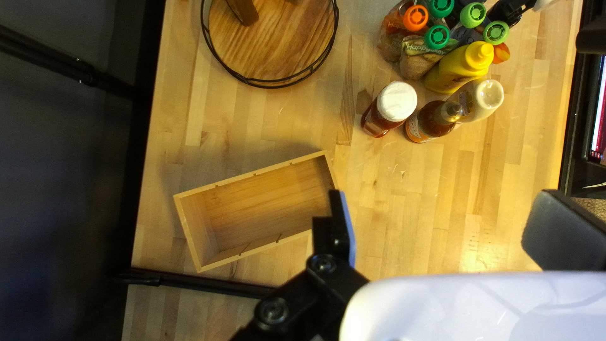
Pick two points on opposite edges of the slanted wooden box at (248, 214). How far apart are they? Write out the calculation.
Physical size ~ 25.6 cm
Opposite edges: (185, 234), (328, 191)
Size in pixels = sqrt((328 - 185)**2 + (234 - 191)**2) = 149 px
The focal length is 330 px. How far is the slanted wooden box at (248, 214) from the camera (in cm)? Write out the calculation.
Depth = focal length * physical size / size in pixels = 330 * 25.6 / 149 = 56.7 cm
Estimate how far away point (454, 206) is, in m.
0.61
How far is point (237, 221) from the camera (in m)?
0.61
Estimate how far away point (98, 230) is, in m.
0.74
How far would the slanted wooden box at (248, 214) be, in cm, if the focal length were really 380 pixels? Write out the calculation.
Depth = focal length * physical size / size in pixels = 380 * 25.6 / 149 = 65.3 cm
